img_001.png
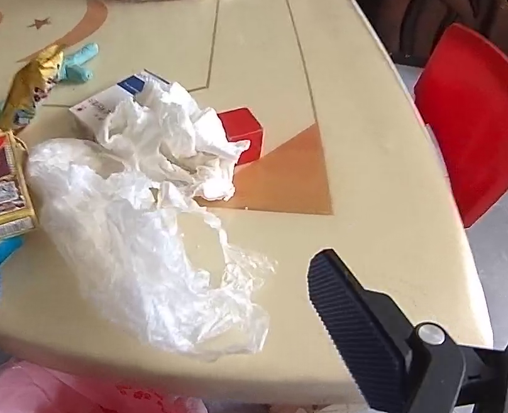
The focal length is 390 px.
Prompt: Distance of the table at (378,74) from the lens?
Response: About 40.0 cm from the camera.

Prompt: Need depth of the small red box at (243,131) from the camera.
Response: Estimated at 27.2 cm.

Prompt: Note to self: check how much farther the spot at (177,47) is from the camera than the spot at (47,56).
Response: By about 16.0 cm.

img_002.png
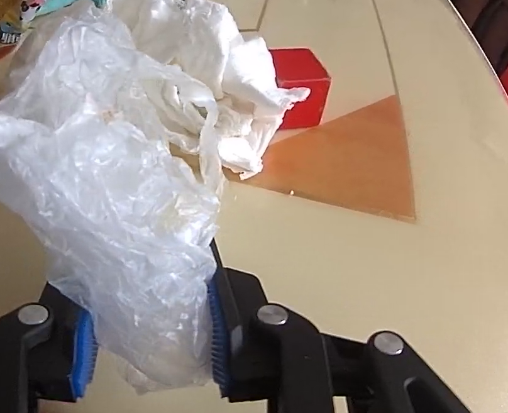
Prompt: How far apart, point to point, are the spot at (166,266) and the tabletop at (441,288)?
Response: It's about 12.6 cm.

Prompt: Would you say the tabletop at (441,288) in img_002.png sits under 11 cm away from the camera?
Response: no

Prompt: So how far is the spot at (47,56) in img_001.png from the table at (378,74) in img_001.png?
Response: They're about 33.7 cm apart.

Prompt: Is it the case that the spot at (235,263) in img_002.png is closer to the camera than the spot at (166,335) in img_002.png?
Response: no

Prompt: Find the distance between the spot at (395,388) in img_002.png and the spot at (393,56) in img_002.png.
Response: 25.4 cm or so.

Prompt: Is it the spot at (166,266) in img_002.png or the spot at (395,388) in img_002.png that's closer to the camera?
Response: The closer one is the spot at (395,388) in img_002.png.

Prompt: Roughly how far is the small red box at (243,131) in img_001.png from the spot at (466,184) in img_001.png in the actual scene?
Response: That's roughly 33.5 cm.

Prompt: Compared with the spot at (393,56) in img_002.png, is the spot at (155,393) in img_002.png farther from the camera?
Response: no

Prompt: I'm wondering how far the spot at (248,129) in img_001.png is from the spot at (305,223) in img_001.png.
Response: About 7.8 cm.

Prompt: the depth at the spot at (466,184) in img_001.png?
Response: About 44.4 cm from the camera.

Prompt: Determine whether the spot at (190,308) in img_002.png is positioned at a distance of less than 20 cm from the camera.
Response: yes

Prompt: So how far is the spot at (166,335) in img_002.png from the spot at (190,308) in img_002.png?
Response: Straight line: 0.9 cm.

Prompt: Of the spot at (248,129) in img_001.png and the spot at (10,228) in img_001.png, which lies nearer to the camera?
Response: I'd say the spot at (10,228) in img_001.png.

